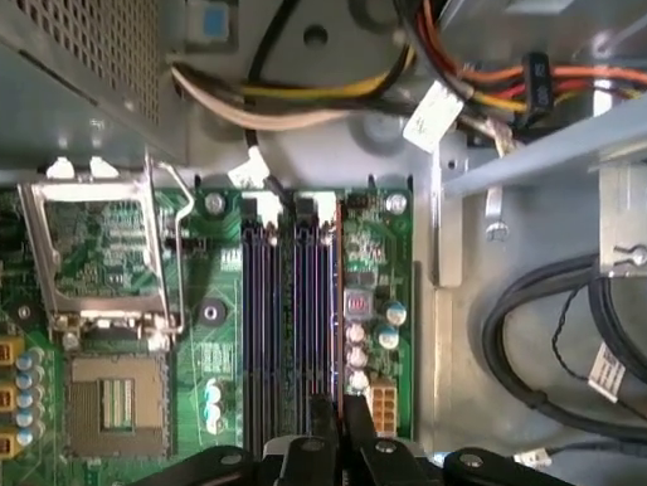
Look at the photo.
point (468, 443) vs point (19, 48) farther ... point (468, 443)
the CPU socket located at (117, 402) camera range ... 7.6 inches
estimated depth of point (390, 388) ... 7.4 inches
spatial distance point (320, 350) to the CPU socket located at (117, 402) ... 3.3 inches
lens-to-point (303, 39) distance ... 8.2 inches
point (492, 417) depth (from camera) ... 8.4 inches
